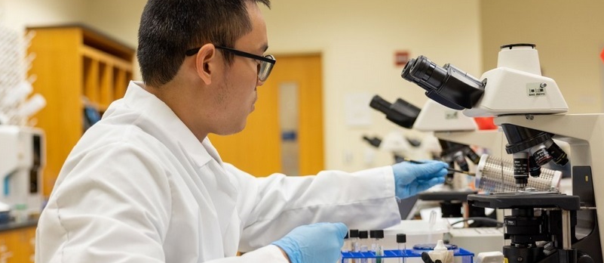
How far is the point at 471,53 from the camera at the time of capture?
6066 millimetres

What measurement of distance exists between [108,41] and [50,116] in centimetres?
86

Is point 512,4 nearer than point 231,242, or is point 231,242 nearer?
point 231,242

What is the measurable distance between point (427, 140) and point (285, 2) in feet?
10.3

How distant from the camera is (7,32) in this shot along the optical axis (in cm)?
477

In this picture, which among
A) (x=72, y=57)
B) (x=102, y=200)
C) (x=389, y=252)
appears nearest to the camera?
(x=102, y=200)

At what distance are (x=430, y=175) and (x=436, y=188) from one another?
3.35 ft

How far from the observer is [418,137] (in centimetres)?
608

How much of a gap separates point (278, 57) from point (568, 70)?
9.86 ft

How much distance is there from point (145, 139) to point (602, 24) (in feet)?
21.7

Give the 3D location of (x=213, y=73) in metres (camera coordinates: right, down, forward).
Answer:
(-0.17, -0.11, 1.28)

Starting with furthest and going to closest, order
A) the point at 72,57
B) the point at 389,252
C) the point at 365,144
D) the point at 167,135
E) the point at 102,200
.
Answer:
the point at 365,144, the point at 72,57, the point at 389,252, the point at 167,135, the point at 102,200

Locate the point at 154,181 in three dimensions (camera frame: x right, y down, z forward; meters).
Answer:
(-0.25, 0.08, 1.10)

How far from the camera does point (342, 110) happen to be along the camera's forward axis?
6211 millimetres

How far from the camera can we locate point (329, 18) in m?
6.33

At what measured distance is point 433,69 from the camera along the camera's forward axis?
1.28 m

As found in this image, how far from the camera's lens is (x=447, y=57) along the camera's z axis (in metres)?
6.11

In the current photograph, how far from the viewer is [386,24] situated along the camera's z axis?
6.24 meters

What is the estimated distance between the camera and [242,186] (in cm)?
174

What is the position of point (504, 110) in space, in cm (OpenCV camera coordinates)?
(39, -4, 127)

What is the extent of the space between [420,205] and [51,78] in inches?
134

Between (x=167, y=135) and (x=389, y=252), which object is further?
(x=389, y=252)

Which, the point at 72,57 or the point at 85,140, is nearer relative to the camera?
the point at 85,140
